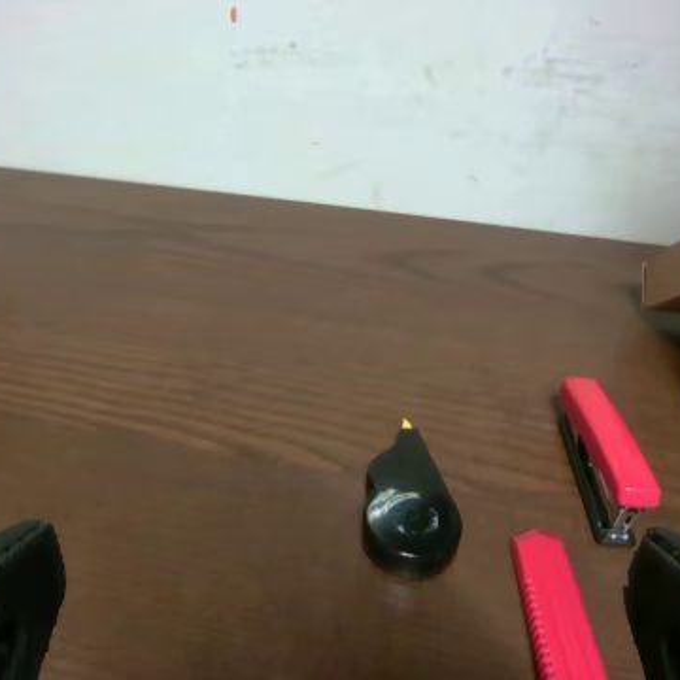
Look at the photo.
[INFO] required jaw opening for the black bottle near (410, 516) (centimeters): 4.3
[INFO] the black bottle near (410, 516) camera depth (centimeters): 27.8
[INFO] the black bottle near (410, 516) longest dimension (centimeters): 6.2
